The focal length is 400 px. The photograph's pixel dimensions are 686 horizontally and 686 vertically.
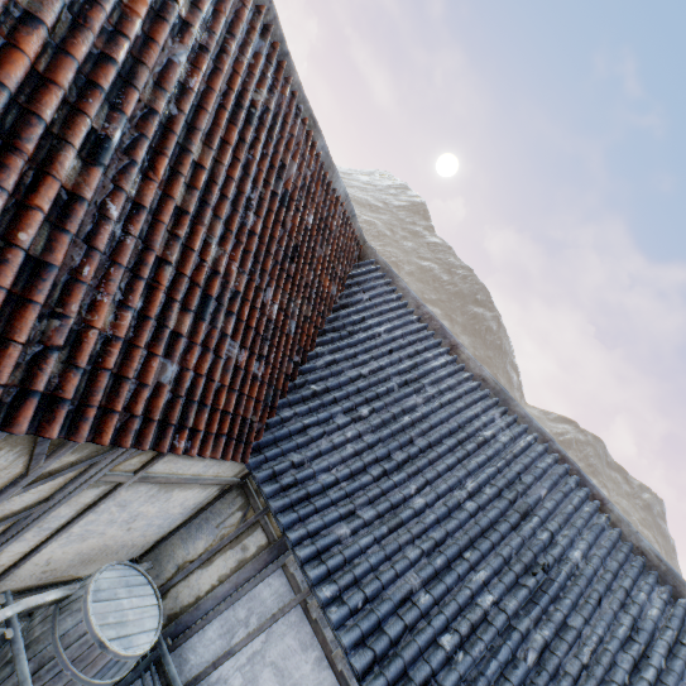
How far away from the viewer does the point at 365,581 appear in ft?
13.3

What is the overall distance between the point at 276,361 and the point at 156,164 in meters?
2.53

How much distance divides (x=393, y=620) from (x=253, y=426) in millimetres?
2315

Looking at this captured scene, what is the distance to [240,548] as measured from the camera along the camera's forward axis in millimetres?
5081

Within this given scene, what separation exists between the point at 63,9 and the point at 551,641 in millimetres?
6402

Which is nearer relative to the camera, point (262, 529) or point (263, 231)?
point (263, 231)

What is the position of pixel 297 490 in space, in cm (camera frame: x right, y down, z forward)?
(-47, 157, 442)

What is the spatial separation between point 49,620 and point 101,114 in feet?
14.5

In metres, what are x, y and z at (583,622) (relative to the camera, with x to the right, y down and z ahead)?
(2.58, 2.98, 4.34)

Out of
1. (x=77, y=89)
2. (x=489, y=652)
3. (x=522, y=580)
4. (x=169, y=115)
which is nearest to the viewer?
(x=77, y=89)

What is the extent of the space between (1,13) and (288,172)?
3.04 m

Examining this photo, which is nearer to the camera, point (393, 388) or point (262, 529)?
point (262, 529)

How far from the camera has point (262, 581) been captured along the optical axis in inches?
192

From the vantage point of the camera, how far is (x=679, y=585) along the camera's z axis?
16.1 feet

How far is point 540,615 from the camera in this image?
169 inches

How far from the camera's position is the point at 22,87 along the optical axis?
209 cm

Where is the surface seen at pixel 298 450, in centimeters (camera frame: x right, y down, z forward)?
(-50, 122, 474)

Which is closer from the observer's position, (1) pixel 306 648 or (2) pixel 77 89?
(2) pixel 77 89

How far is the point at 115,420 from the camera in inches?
109

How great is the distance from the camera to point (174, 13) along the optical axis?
9.50 feet

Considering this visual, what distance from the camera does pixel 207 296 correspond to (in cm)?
356

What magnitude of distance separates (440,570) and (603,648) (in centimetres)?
190

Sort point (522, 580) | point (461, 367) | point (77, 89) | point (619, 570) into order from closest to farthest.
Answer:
point (77, 89), point (522, 580), point (619, 570), point (461, 367)
